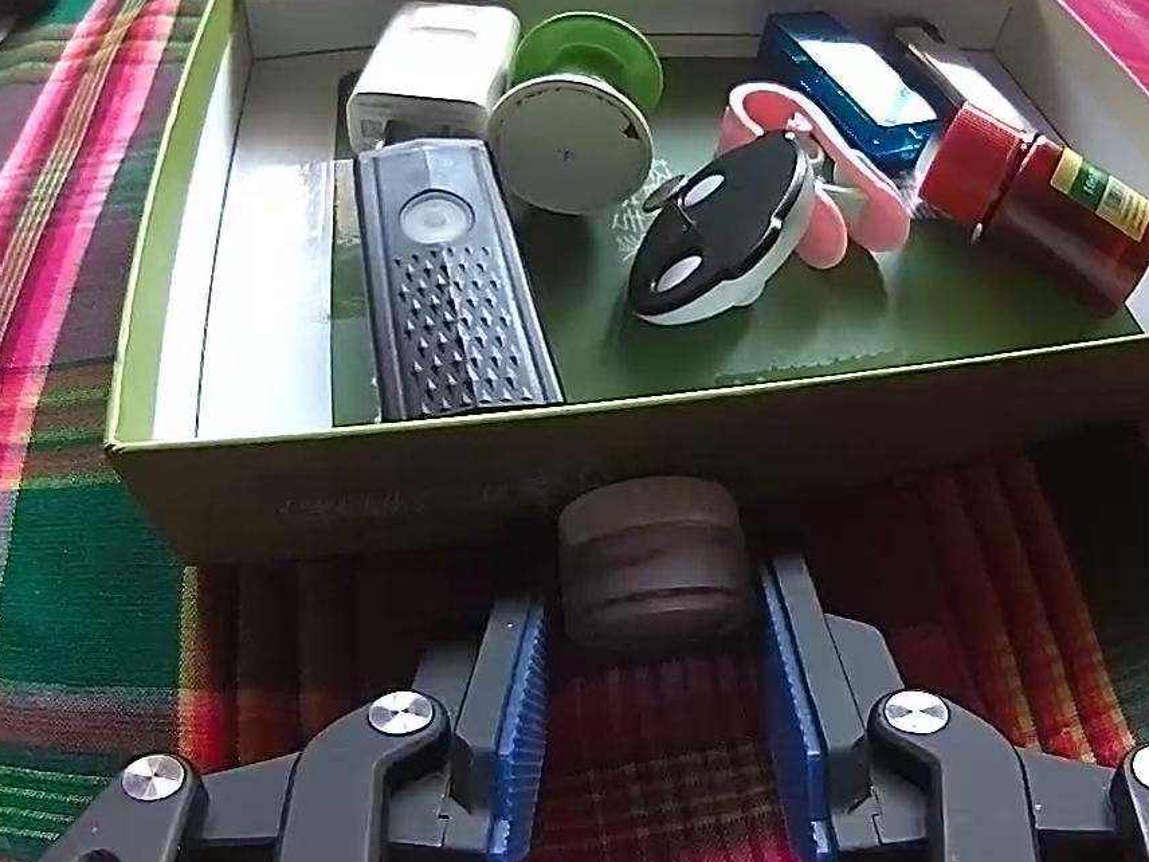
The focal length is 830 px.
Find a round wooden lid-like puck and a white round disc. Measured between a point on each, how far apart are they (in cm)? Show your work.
Round wooden lid-like puck: at (651, 565), depth ≈ 10.5 cm
White round disc: at (571, 142), depth ≈ 16.1 cm
Gap across the image ≈ 7.1 cm
Depth gap = 16.1 - 10.5 = 5.6 cm
Straight-line distance = sqrt(gap across the image^2 + depth gap^2) = sqrt(7.1^2 + 5.6^2) = 9.0 cm
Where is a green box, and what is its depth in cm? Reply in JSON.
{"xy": [383, 492], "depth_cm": 10.8}
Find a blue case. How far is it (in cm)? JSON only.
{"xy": [846, 89], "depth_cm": 20.0}
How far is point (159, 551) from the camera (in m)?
0.12
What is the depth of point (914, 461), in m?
0.15
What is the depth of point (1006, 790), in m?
0.06
